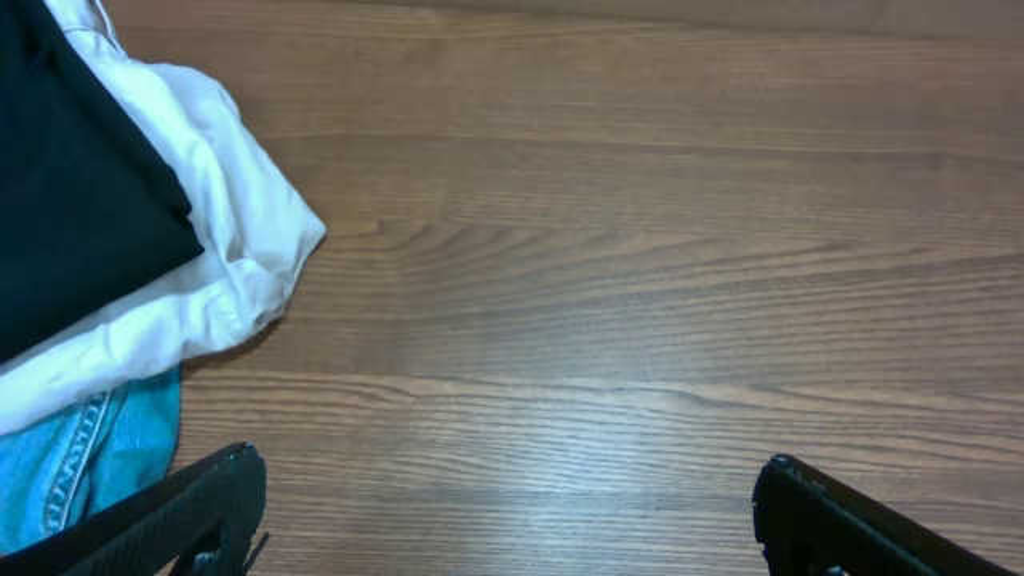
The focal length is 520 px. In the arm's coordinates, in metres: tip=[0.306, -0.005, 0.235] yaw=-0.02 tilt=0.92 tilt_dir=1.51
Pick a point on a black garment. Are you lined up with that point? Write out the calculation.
Black garment: at (98, 234)
Going straight down, the gripper lands at: (487, 526)
Error right in the image ≈ -0.205 m
Error up in the image ≈ 0.129 m
Image right, in the arm's axes = (cos(yaw), sin(yaw)) = (cos(-0.02), sin(-0.02)) = (1.000, -0.020)
Image up, in the arm's axes = (-sin(yaw), cos(yaw)) = (0.020, 1.000)
Move = error right × image right + error up × image up = -0.205 × (1.000, -0.020) + 0.129 × (0.020, 1.000) = (-0.202, 0.133) m
Target = tip + move = (0.306, -0.005) + (-0.202, 0.133) = (0.104, 0.128) m
Length of the move = √((-0.202)² + 0.133²) = 0.242 m
Lined up (within 0.02 m)? 0.242 ≥ 0.02, so no
